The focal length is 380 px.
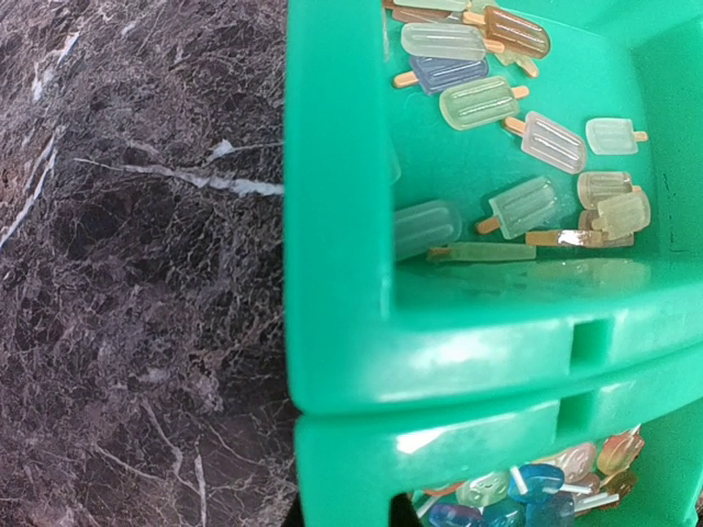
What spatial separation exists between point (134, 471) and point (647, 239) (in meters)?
0.252

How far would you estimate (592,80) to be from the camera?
0.116 m

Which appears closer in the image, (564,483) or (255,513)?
(564,483)

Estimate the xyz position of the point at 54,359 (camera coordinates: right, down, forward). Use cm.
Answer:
(-14.1, 4.6, 14.4)

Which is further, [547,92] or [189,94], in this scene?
[189,94]

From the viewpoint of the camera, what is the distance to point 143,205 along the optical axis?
144mm

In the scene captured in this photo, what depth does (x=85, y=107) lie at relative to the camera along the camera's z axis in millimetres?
143

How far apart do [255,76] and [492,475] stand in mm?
182

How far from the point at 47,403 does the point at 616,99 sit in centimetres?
30.1

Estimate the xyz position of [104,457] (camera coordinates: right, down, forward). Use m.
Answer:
(-0.117, 0.095, 0.144)

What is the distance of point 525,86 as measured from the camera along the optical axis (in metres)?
0.115

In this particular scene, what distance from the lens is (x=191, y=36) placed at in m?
0.143

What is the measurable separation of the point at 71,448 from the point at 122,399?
5.2cm

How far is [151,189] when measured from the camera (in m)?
0.144

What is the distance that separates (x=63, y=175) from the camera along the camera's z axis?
0.143 m

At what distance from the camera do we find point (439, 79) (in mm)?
111

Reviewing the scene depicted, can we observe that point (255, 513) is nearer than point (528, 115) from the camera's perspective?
No

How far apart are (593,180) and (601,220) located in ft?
0.050

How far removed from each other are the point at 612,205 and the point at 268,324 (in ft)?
0.461

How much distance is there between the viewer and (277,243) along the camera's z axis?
144 mm

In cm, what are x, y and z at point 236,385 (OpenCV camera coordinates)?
(-4.3, 4.9, 14.4)
